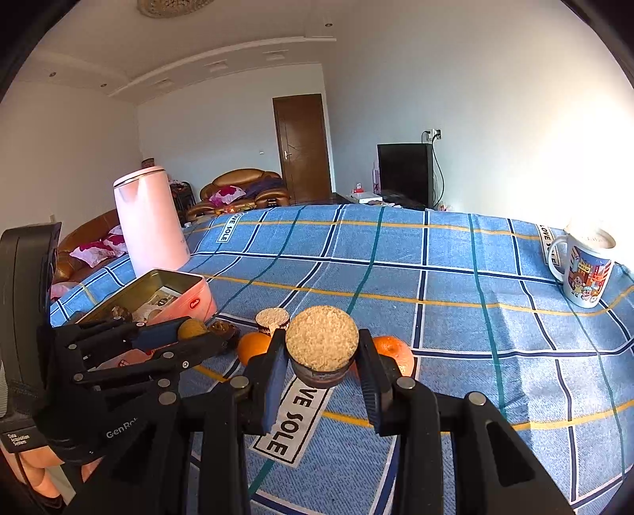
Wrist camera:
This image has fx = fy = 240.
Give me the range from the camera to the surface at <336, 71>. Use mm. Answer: 2736
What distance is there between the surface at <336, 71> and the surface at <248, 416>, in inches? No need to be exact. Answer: 161
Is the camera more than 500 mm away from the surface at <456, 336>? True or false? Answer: false
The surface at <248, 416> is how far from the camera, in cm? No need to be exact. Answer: 6
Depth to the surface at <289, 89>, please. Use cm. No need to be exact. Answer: 339
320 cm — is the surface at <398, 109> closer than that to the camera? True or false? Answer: true
